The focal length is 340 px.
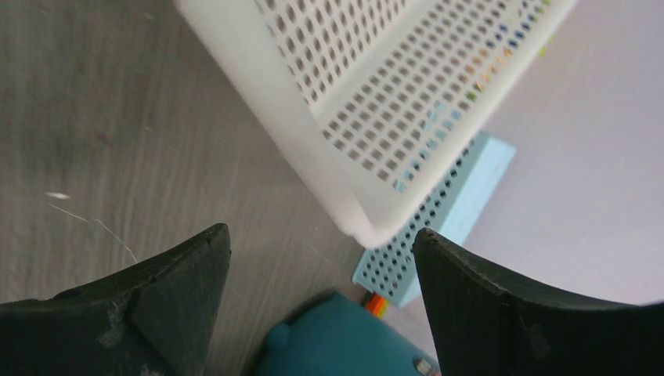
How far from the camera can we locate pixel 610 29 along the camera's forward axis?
0.506m

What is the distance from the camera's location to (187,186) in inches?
8.64

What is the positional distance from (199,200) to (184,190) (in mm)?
15

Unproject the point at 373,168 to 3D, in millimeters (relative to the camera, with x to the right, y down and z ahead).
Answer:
(31, -16, 233)

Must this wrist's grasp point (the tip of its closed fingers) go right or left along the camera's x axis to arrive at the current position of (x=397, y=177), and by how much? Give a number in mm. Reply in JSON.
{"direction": "right", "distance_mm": 50}

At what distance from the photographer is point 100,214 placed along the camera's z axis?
0.612 ft

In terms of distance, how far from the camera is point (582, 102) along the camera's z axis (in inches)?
20.93

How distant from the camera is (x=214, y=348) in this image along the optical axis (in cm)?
33.9

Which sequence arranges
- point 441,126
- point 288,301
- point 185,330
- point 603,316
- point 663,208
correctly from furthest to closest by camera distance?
point 663,208
point 288,301
point 441,126
point 185,330
point 603,316

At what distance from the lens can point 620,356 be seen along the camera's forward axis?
50 mm

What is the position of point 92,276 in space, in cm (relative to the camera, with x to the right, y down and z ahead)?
(-14.2, 5.0, 20.2)

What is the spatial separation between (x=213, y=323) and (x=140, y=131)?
0.372 feet

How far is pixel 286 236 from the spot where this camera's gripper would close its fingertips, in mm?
192

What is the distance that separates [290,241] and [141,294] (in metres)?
0.267

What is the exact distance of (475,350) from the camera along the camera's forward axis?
0.089 meters

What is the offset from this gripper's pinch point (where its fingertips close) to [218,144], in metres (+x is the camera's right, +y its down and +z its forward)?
(-0.069, -0.049, 0.072)

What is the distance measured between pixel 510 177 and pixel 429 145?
44.0 cm

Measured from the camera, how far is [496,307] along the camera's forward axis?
7.8 cm

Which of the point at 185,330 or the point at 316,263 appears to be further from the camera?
the point at 316,263

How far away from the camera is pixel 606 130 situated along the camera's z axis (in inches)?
20.36

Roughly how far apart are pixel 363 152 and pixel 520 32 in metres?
0.167

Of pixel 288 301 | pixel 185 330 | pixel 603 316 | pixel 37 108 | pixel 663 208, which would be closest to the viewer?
pixel 603 316

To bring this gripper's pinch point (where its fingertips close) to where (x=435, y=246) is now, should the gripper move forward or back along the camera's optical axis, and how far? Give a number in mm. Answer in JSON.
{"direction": "back", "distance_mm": 29}

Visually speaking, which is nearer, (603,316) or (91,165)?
(603,316)

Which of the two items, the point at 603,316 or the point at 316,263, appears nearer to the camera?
the point at 603,316

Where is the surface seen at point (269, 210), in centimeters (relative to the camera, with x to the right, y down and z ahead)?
(-5.0, 1.6, 29.4)

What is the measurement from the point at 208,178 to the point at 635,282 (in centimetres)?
63.5
